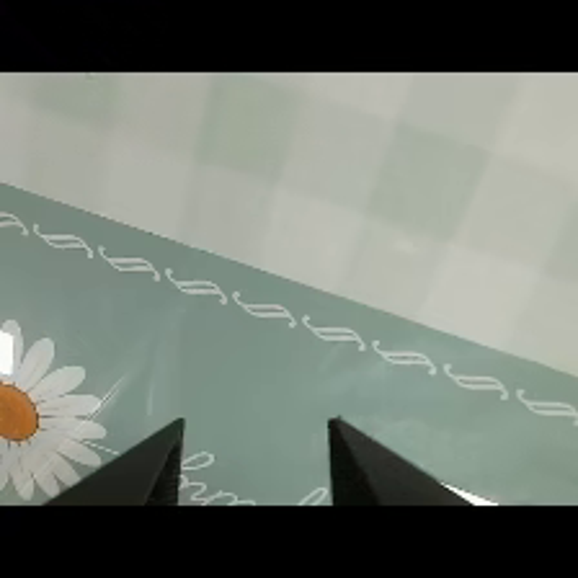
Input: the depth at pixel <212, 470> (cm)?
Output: 33.8
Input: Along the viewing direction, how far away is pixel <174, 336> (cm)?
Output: 30.8
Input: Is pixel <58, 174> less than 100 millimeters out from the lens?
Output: No
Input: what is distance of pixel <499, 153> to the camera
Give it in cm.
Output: 23.9
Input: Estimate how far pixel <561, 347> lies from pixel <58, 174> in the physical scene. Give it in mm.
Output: 247
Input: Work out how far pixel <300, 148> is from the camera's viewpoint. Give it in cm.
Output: 25.4
